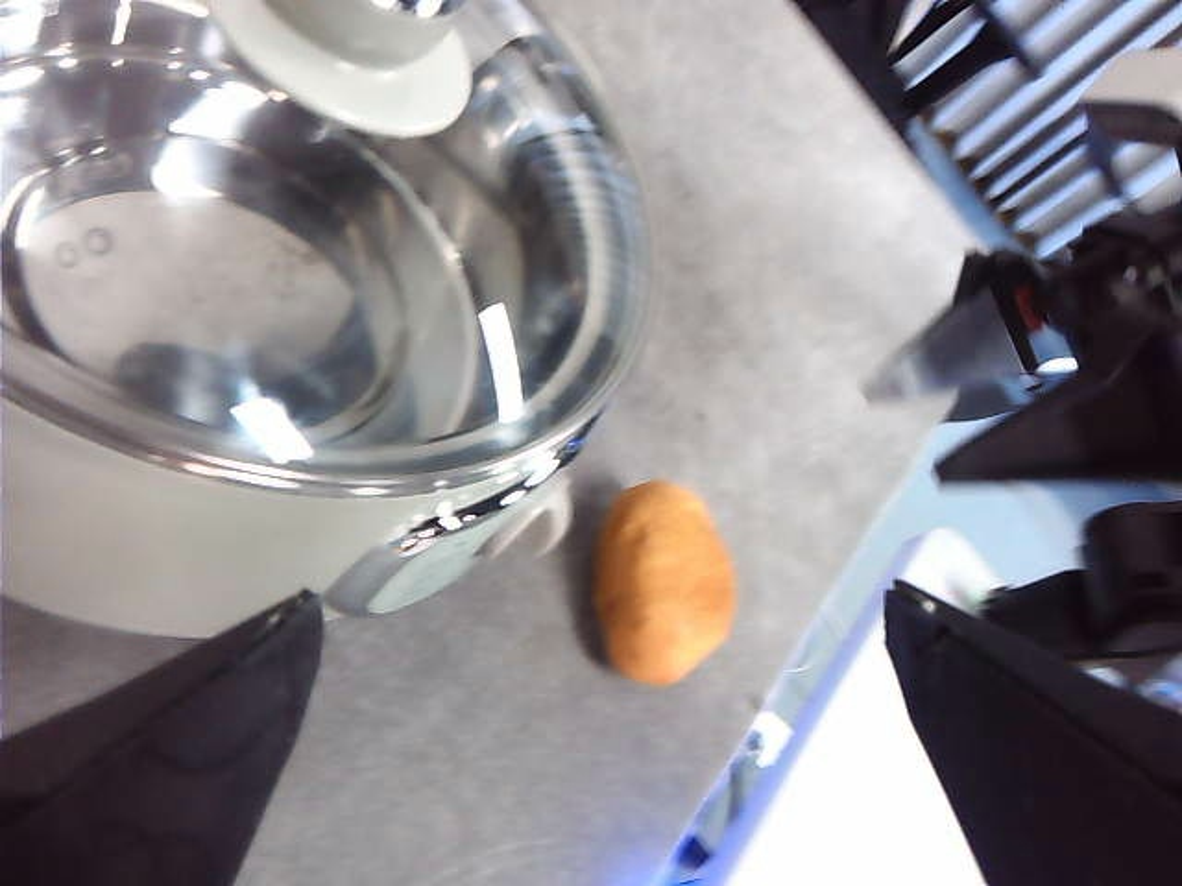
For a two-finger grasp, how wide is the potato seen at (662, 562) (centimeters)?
Approximately 6.6 cm.
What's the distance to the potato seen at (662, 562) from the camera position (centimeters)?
Approximately 37.4 cm.
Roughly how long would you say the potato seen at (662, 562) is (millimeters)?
Approximately 94 mm.
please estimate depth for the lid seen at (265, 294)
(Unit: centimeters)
Approximately 33.5 cm.
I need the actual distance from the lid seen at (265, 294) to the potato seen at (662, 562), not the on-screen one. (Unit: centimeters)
Approximately 20.0 cm.
